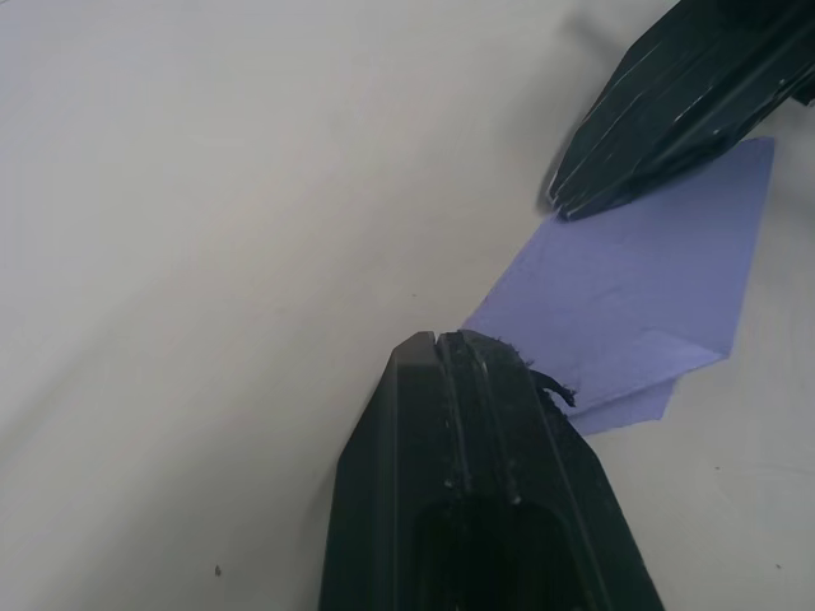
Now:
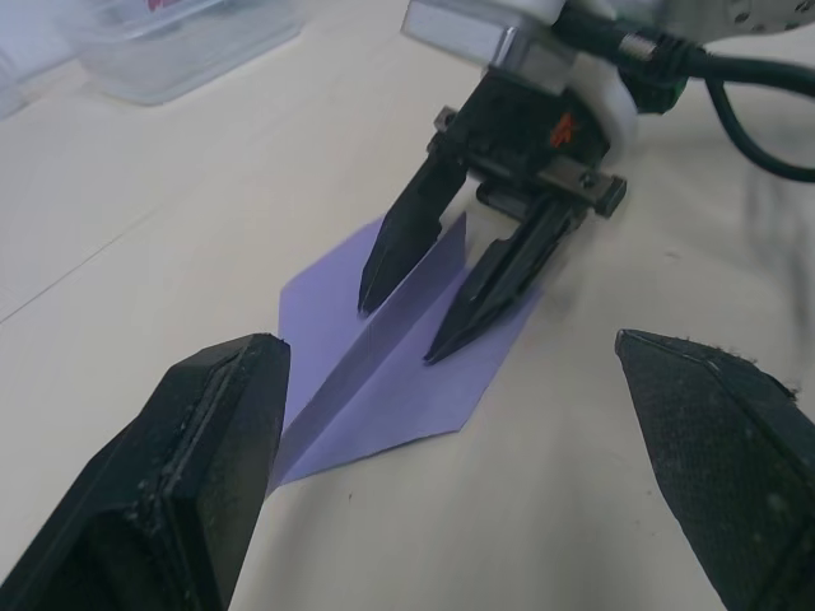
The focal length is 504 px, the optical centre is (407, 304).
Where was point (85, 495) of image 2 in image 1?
on the gripper
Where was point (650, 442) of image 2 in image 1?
on the gripper
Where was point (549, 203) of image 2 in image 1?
moved
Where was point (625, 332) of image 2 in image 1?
on the gripper
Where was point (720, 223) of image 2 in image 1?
out of view
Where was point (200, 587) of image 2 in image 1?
on the gripper
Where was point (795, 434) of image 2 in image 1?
on the gripper
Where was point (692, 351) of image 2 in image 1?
on the gripper
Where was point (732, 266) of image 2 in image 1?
out of view
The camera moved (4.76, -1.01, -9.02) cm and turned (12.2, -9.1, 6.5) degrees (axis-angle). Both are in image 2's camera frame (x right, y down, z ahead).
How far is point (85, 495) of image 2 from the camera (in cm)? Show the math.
Match in image 1: it moves with the camera, so can't triangulate
Depth ≈ 5.6 cm
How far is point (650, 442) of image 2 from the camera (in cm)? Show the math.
Match in image 1: it moves with the camera, so can't triangulate
Depth ≈ 9.0 cm
